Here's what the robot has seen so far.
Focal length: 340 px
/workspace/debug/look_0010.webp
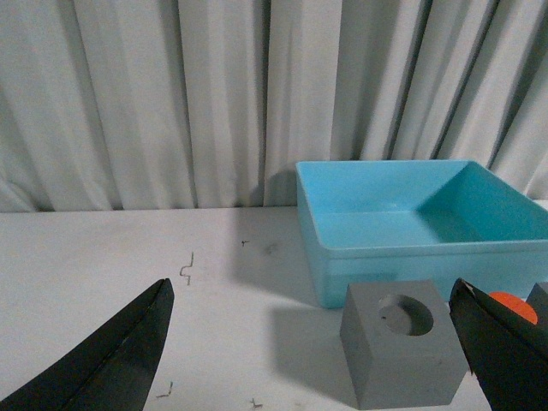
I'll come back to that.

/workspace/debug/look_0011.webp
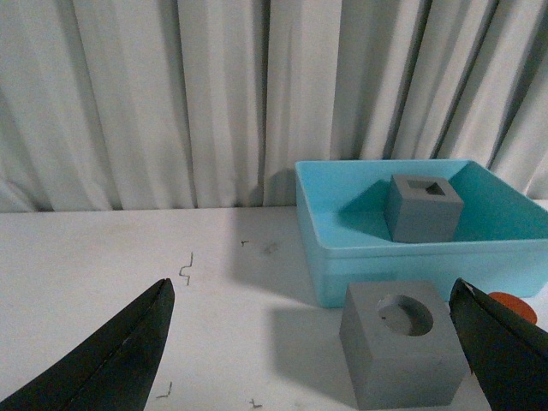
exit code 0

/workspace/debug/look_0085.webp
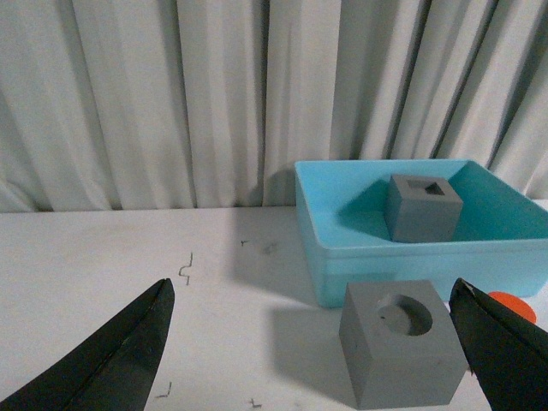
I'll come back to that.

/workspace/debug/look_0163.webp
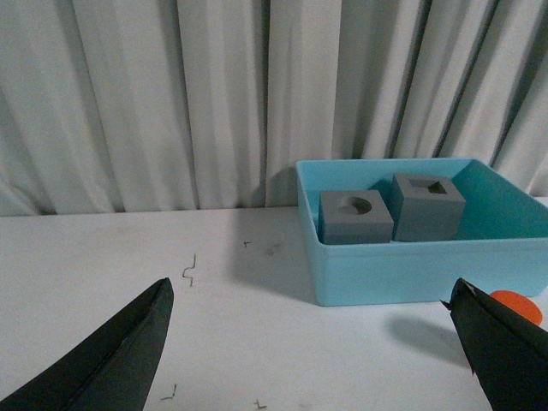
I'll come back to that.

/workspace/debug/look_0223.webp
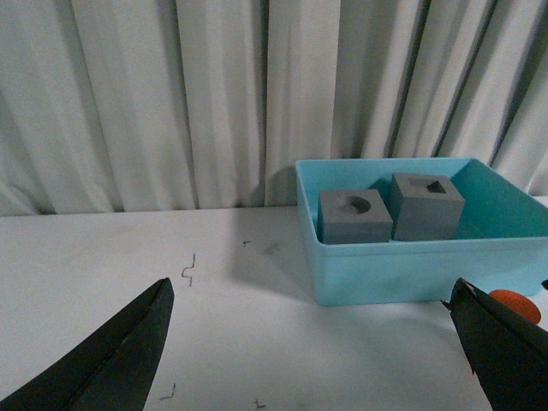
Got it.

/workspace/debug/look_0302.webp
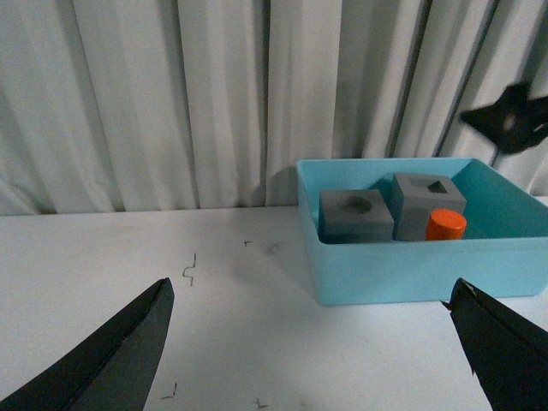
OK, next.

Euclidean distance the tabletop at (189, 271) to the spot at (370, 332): 25.9 cm.
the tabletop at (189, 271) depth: 49.3 cm.
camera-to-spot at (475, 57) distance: 53.3 cm.
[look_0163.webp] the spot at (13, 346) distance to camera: 39.0 cm.
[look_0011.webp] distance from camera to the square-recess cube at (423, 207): 50.0 cm.
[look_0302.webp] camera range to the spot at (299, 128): 54.6 cm.
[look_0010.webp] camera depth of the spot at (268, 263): 50.6 cm.
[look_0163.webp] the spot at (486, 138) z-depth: 60.7 cm.
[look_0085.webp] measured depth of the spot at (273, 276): 48.3 cm.
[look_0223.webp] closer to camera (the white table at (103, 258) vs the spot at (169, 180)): The white table at (103, 258).
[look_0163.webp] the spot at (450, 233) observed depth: 51.6 cm.
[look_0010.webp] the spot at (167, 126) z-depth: 54.2 cm.
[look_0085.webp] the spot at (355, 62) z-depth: 51.7 cm.
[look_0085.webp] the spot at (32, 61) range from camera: 47.1 cm.
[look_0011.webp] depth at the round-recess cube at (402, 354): 28.3 cm.
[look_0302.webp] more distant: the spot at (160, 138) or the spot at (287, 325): The spot at (160, 138).
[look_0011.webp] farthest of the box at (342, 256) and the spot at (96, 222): The spot at (96, 222).
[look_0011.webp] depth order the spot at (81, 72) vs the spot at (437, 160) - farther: The spot at (437, 160).
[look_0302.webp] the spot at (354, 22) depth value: 48.4 cm.
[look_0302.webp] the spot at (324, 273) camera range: 39.9 cm.
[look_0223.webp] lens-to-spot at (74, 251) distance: 53.2 cm.
